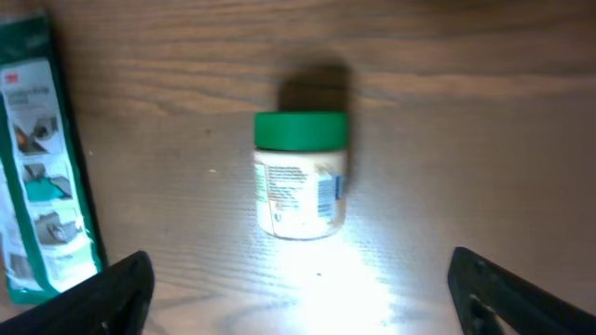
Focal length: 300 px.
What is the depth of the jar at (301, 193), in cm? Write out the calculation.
Actual span ≈ 8.1 cm
Edge pixels: (301, 112), (301, 238)
Span in pixels = 238 - 112 = 126 px
Distance = focal length × actual span / span in pixels = 300 × 8.1 / 126 = 19.3 cm
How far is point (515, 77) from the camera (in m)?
0.210
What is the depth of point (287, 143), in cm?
18.6
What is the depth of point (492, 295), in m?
0.073
